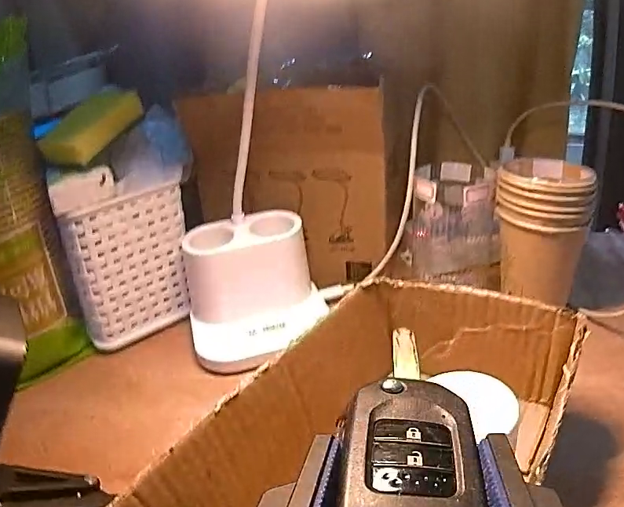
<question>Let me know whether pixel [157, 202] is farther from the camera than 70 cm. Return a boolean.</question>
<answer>False</answer>
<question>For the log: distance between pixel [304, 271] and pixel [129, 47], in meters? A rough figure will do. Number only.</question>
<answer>0.33</answer>
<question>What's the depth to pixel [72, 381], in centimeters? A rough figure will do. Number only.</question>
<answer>33</answer>
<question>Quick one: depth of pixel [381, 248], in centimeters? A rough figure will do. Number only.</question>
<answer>38</answer>
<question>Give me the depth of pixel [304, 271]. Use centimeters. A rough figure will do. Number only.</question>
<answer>37</answer>
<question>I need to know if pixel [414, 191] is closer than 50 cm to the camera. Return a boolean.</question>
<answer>True</answer>
